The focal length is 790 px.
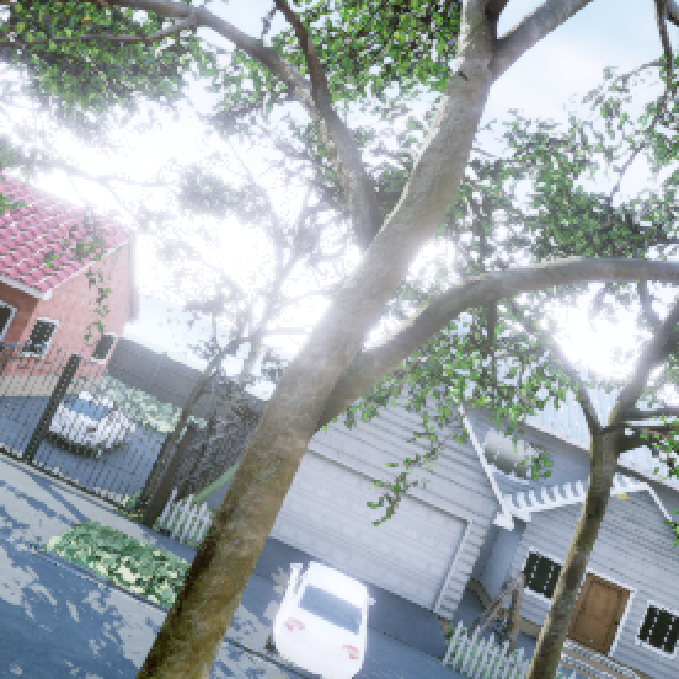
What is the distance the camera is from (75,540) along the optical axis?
53.7 ft

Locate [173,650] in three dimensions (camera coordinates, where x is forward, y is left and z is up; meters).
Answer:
(6.22, 1.27, -2.34)

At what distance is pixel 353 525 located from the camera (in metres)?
21.2

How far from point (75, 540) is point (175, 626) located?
1105cm

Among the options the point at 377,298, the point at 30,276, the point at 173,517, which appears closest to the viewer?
the point at 377,298

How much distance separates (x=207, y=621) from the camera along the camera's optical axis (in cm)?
624

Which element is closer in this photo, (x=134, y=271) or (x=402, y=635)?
(x=402, y=635)

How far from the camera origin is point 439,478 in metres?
21.1

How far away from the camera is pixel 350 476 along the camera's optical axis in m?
21.2

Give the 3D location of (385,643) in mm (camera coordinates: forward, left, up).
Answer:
(18685, -1028, -6839)

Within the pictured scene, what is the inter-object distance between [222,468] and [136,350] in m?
15.8

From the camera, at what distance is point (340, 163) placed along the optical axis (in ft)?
23.8

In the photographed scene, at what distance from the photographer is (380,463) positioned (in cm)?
2112

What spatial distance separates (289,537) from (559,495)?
10.1 meters

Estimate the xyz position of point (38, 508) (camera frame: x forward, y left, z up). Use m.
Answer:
(17.14, 6.44, -3.53)

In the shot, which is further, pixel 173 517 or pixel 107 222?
pixel 107 222

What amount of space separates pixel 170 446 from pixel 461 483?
774 cm

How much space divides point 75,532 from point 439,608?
950cm

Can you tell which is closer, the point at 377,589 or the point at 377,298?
the point at 377,298

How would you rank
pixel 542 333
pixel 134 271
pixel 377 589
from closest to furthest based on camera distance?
pixel 542 333 < pixel 377 589 < pixel 134 271

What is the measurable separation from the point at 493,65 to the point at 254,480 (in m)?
4.06

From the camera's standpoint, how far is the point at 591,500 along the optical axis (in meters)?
16.4

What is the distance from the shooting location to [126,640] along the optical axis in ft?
42.8
